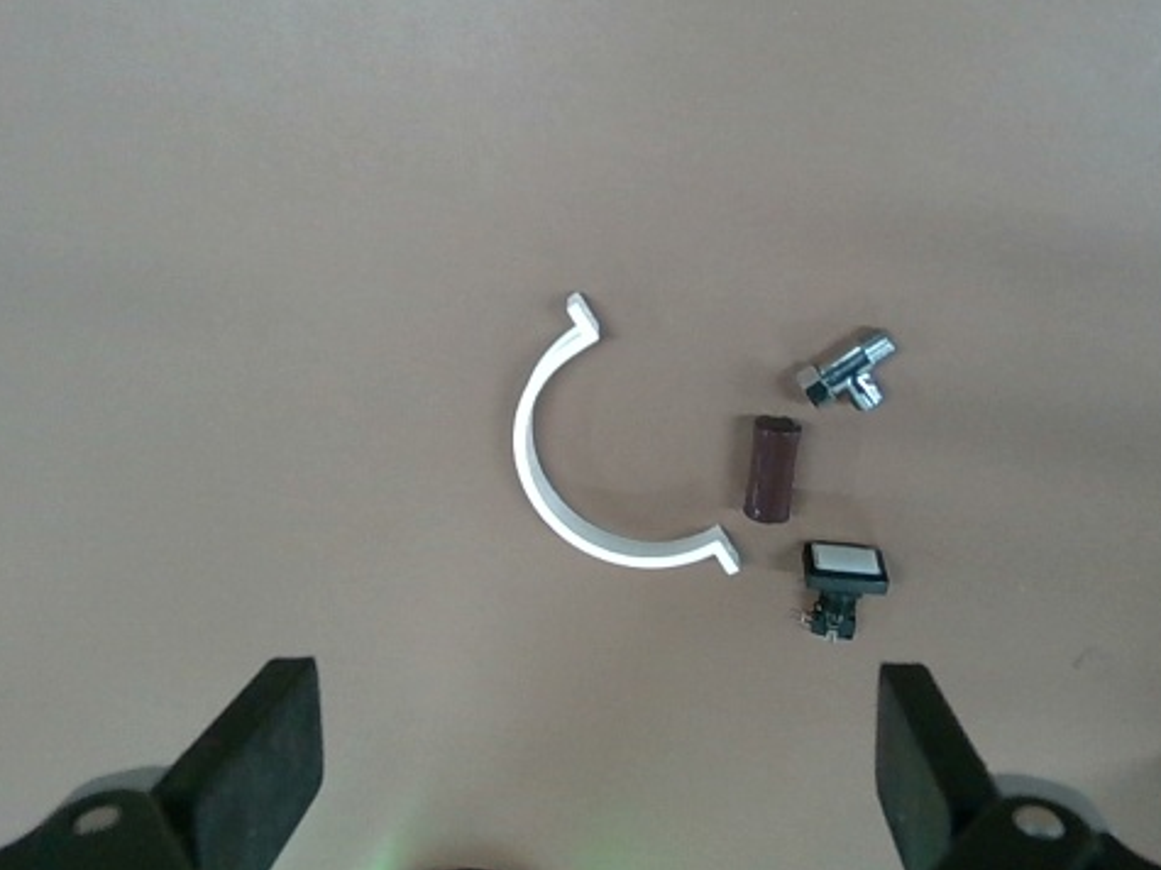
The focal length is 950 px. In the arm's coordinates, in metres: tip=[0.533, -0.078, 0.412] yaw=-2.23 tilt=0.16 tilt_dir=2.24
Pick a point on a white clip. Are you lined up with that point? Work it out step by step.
White clip: pixel (556, 509)
Spot straight below the gripper: (665, 295)
Gap right in the image ≈ -0.072 m
Gap up in the image ≈ -0.134 m
Image right, in the arm's axes = (cos(yaw), sin(yaw)) = (cos(-2.23), sin(-2.23)) = (-0.612, -0.790)
Image up, in the arm's axes = (-sin(yaw), cos(yaw)) = (0.790, -0.612)
Move = gap right × image right + gap up × image up = -0.072 × (-0.612, -0.790) + (-0.134) × (0.790, -0.612) = (-0.062, 0.139) m
New position = tip + move = (0.533, -0.078) + (-0.062, 0.139) = (0.471, 0.061) m
Distance to move = √((-0.062)² + 0.139²) = 0.152 m
Lined up (within 0.02 m)? 0.152 ≥ 0.02, so no
